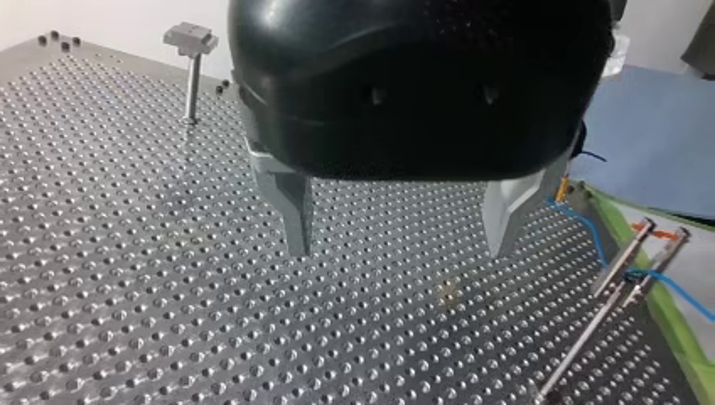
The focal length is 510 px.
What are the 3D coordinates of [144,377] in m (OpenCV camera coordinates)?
(-0.136, 0.098, 0.319)

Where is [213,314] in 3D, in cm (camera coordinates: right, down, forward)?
(-11.0, 7.1, 37.8)

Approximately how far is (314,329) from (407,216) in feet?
0.712

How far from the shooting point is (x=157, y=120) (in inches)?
23.41

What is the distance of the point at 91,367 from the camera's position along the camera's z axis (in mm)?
315

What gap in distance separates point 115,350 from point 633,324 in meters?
0.471

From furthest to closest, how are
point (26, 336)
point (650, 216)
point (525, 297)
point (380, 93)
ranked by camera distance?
point (650, 216) > point (525, 297) > point (26, 336) > point (380, 93)

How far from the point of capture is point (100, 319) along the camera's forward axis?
346mm

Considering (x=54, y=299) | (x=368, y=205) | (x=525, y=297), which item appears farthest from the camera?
(x=368, y=205)

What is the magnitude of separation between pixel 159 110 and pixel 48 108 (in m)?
0.115

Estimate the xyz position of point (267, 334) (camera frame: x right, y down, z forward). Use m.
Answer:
(-0.070, 0.085, 0.375)

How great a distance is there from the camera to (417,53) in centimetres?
7.3

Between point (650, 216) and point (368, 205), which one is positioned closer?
point (368, 205)

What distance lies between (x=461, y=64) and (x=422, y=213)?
51.4cm

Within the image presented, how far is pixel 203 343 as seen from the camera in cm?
35.3

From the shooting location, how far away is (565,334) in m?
0.476

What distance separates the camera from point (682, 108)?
3.486ft

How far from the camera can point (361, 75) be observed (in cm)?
7.6

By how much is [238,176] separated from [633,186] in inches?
25.95

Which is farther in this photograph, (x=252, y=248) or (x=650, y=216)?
(x=650, y=216)

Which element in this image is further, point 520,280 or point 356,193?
point 356,193

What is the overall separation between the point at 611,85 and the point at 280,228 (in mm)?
911

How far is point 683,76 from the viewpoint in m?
1.167
